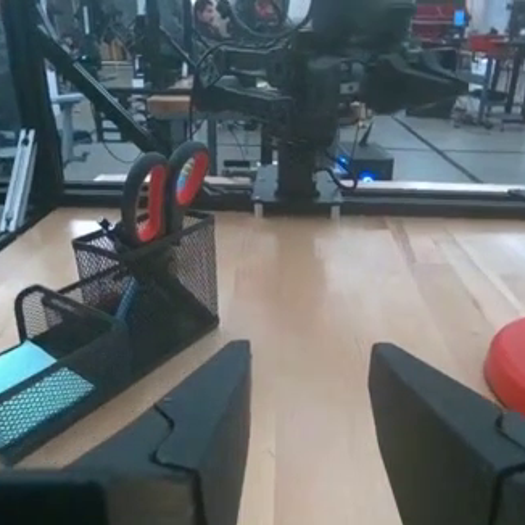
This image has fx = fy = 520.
**Question:** How far to the side of the end effector does the red-handled scissors lie? Report lengths in cm.
**Answer:** Left by 6.9 cm

**Question:** If the hand keeps moving straight where it points, how far until the fingertips are level with the red-handled scissors? Report lengths in cm.
**Answer:** 25.7 cm

**Question:** Please tell me how far I should go up or down in the gripper's own frame to center on the red-handled scissors. Report lengths in cm.
**Answer:** Up by 0.5 cm

